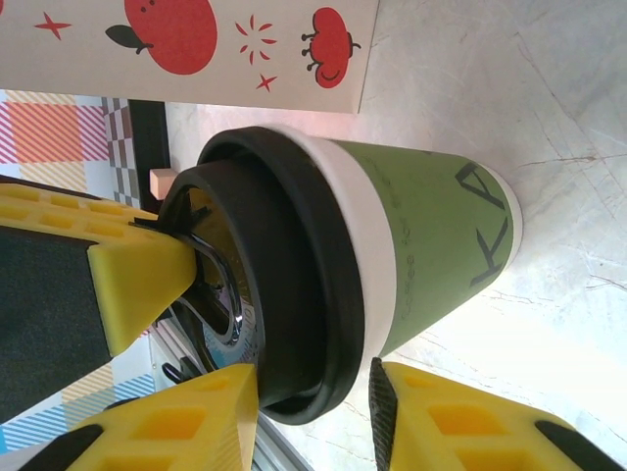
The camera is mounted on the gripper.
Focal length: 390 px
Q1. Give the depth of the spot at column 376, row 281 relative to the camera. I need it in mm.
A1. 93

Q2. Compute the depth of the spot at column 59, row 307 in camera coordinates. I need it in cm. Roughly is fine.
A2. 10

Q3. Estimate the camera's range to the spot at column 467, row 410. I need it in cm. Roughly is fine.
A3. 7

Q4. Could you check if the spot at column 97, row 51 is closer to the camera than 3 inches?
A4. No

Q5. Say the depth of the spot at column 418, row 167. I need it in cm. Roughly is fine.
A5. 12

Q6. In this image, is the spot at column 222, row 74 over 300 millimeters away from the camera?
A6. No

